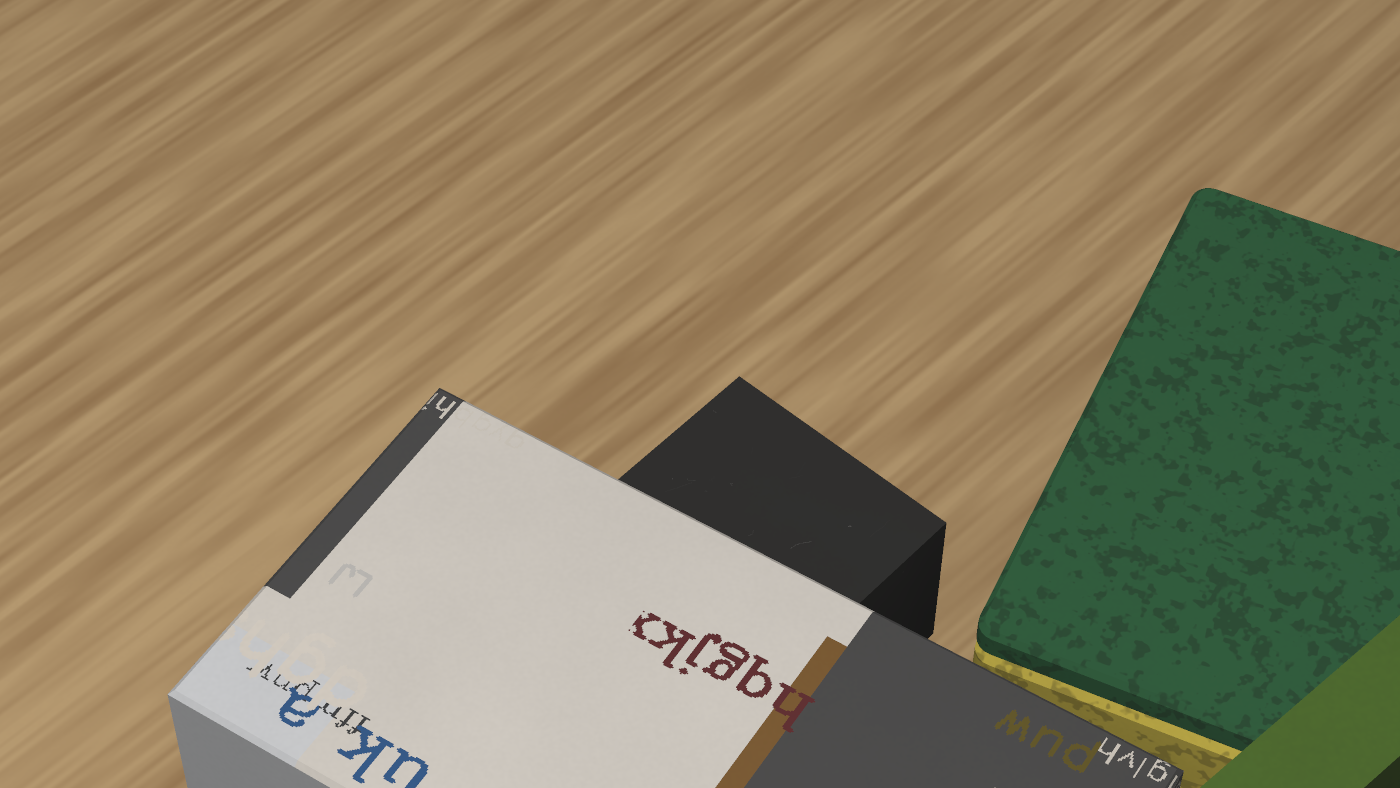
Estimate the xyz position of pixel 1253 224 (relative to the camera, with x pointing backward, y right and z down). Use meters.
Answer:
(-0.554, 0.096, -0.030)

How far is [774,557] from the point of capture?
514 mm

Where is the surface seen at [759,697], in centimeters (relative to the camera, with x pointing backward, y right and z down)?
(-44.7, 0.8, 4.3)

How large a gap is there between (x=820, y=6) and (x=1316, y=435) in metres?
0.162

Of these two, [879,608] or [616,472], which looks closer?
[879,608]

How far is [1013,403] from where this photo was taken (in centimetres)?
57.5

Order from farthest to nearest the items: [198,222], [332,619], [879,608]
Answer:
[198,222], [879,608], [332,619]

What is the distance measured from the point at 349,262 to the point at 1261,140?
6.99 inches

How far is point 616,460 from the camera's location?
22.28 inches

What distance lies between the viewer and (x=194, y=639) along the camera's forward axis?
0.541 metres

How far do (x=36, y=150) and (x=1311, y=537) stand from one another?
0.843 feet

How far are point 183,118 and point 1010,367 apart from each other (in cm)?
16.8

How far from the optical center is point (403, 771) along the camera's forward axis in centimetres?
43.8

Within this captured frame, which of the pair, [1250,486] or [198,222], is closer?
[1250,486]

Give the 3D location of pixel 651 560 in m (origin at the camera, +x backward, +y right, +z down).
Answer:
(-0.461, -0.007, 0.024)

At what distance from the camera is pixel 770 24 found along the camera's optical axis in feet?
2.086

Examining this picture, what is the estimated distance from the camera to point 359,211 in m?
0.603

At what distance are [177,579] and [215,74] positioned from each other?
12.2cm

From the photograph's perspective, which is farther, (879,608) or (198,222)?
(198,222)

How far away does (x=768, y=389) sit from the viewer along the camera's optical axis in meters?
0.577

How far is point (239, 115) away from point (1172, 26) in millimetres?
186

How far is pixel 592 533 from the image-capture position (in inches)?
18.28

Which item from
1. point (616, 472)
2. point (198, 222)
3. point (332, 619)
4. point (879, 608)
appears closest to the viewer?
point (332, 619)
